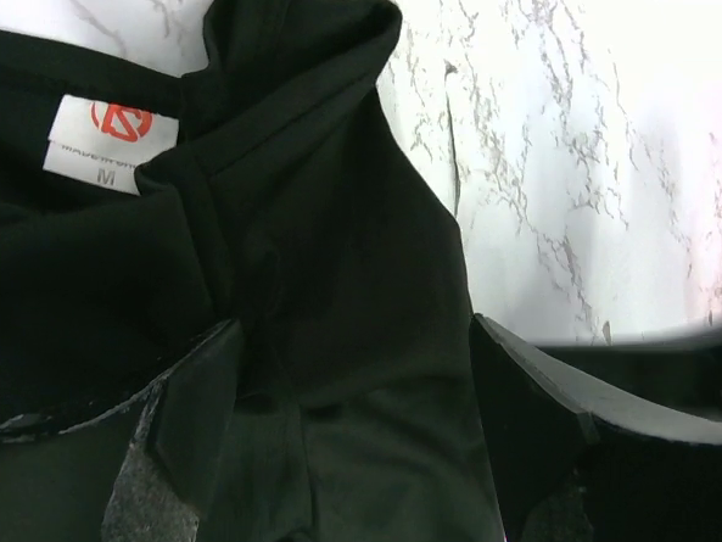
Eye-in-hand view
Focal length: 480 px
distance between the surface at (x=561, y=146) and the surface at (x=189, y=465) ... 21.5 cm
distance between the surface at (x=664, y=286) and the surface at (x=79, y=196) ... 32.5 cm
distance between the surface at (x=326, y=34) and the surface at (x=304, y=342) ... 10.2 cm
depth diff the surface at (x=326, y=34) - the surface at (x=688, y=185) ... -14.4 cm
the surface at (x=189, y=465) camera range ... 10.3 cm
